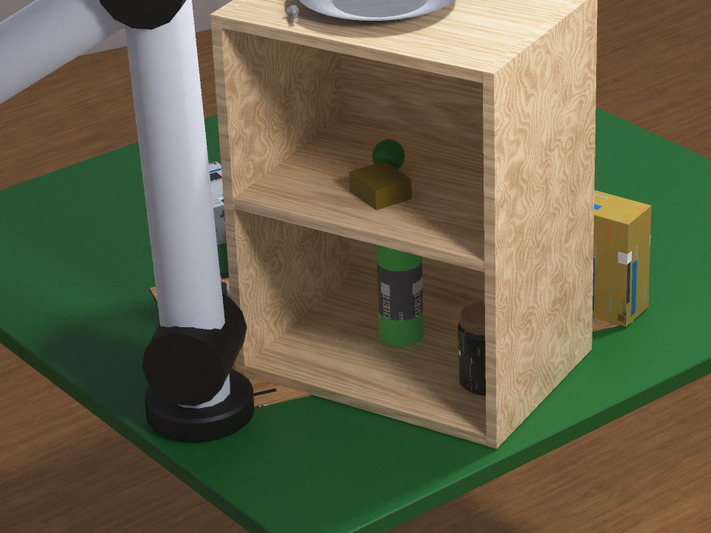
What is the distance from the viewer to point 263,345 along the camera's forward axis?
3137 millimetres

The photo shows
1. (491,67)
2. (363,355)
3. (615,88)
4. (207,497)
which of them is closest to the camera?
(491,67)

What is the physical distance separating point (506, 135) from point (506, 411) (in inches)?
15.06

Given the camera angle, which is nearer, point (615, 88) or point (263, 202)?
point (263, 202)

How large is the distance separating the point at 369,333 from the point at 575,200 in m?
0.37

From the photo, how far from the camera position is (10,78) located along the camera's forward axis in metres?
2.79

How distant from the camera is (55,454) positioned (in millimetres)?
4581

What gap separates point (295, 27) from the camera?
2826 millimetres

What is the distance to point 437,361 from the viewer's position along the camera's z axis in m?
3.10

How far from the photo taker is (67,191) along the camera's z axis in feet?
11.84

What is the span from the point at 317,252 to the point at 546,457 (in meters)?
1.42

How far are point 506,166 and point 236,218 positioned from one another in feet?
1.34

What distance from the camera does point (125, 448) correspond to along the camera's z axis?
15.067 ft

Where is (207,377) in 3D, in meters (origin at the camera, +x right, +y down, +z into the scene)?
(-0.185, 0.139, 2.932)

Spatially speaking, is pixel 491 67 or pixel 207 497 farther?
pixel 207 497

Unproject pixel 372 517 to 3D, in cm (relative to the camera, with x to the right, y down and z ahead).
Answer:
(2.0, 30.2, 282.4)

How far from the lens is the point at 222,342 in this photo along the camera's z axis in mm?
2938

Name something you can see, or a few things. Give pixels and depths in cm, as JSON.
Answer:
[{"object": "bolt", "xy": [293, 12], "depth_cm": 283.9}, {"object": "ball", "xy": [389, 153], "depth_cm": 300.5}]
